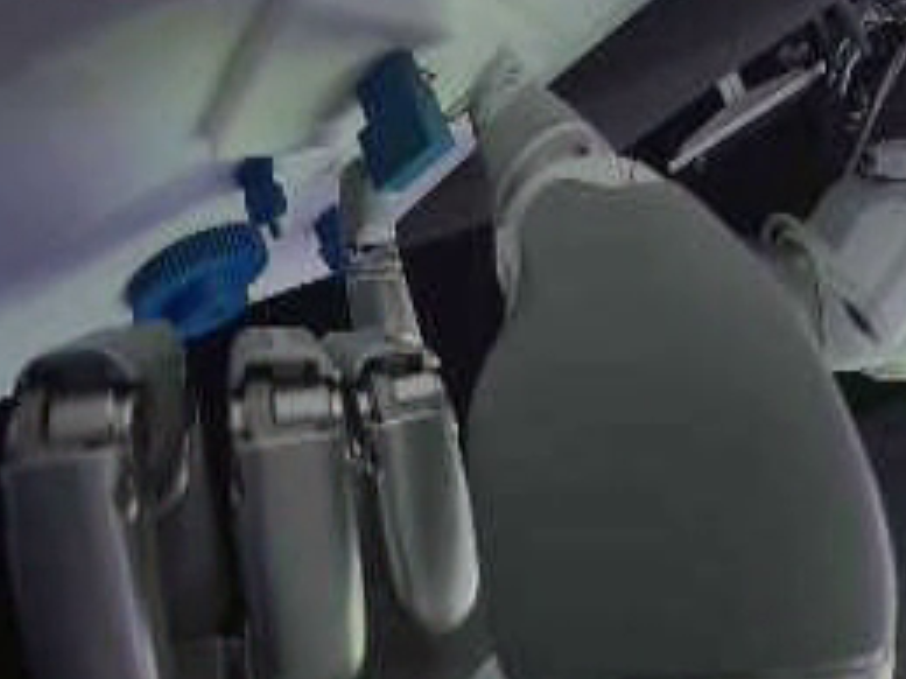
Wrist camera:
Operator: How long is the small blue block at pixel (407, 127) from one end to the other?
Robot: 3.0 centimetres
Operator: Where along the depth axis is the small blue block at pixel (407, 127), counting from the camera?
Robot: 11.5 centimetres
